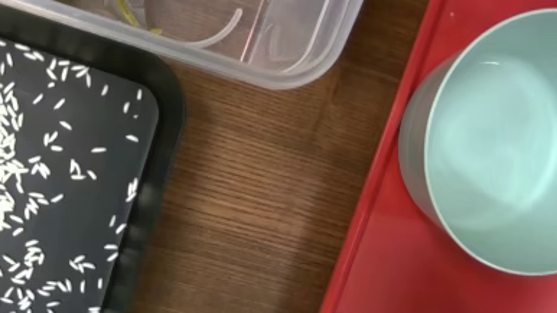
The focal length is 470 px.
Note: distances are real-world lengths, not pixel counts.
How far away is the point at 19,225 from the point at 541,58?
0.900 feet

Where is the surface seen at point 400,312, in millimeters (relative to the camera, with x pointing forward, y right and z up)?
(269, 67, -87)

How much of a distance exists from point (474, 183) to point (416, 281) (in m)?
0.06

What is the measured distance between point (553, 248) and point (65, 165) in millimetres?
245

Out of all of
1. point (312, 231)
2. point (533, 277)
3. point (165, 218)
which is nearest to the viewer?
point (165, 218)

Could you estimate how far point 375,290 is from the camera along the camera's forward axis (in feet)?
0.87

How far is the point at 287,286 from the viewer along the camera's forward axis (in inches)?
9.94

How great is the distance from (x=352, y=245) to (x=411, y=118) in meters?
0.07

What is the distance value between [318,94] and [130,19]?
3.98 inches

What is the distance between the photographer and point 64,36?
0.673 feet

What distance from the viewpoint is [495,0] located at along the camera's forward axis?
0.27m

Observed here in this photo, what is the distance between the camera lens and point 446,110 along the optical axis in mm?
264

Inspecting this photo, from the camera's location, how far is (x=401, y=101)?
26.0 centimetres

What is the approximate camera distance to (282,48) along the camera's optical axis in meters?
0.18

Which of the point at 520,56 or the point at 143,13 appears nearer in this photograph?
the point at 143,13

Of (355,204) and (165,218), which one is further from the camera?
(355,204)

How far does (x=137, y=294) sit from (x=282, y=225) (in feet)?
0.27

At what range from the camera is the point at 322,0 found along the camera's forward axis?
0.507 ft

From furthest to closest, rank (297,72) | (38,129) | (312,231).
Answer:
(312,231), (38,129), (297,72)

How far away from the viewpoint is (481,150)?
0.891 feet

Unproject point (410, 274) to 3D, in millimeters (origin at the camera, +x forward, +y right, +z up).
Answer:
(269, 72, -66)

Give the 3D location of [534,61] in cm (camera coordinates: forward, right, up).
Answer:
(26.5, 13.1, 4.9)
